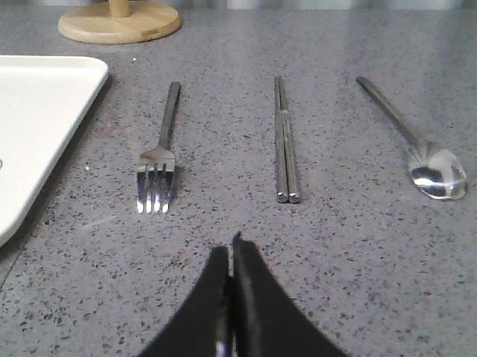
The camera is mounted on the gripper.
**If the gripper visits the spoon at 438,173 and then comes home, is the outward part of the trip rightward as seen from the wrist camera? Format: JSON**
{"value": "yes"}

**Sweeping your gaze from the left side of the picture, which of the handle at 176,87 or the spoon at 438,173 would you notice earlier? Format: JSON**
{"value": "the handle"}

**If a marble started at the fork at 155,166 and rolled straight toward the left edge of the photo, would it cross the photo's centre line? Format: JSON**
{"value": "no"}

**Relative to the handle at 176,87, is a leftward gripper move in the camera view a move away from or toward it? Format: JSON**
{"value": "toward"}

